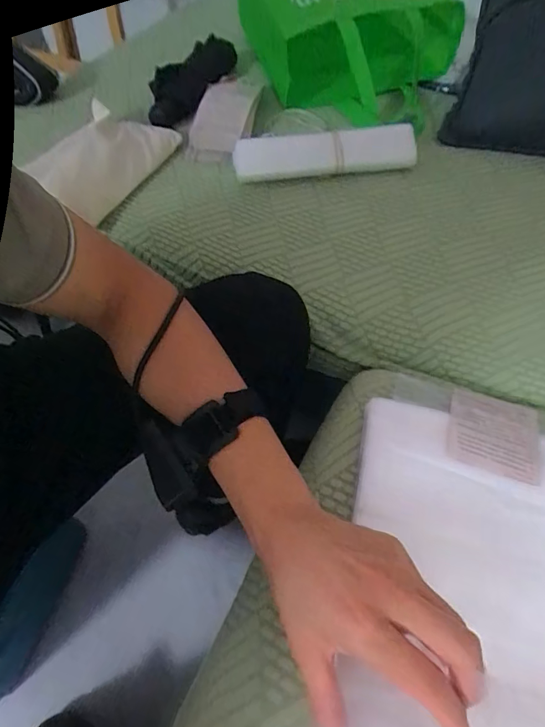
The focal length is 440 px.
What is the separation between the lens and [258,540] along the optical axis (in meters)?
0.31

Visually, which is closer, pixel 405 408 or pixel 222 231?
pixel 405 408

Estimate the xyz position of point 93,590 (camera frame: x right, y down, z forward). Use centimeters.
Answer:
(-30.3, 38.4, 73.6)

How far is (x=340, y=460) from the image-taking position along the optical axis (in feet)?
1.36

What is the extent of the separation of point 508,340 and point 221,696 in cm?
42.9

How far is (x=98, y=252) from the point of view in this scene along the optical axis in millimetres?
353

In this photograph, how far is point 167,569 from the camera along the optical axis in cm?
76.4

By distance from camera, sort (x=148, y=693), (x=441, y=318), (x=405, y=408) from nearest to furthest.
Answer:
1. (x=405, y=408)
2. (x=441, y=318)
3. (x=148, y=693)

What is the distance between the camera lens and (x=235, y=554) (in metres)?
0.77

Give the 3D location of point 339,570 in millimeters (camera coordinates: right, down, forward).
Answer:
(43, 131, 276)

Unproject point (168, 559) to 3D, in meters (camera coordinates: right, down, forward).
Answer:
(-0.185, 0.348, 0.771)

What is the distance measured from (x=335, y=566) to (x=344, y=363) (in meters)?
0.29

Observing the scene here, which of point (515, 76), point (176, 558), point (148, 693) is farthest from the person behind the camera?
point (176, 558)

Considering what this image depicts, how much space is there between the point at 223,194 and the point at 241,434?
0.41 meters

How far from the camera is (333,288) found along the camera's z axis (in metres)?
0.52

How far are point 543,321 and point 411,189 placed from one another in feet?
0.84

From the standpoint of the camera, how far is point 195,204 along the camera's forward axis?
605 mm

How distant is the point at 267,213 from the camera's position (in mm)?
586

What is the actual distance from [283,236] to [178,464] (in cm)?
34.7

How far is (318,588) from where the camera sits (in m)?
0.28

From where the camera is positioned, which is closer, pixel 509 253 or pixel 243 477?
pixel 243 477

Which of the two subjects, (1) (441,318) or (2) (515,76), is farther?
(2) (515,76)

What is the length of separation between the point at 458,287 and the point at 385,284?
0.08m
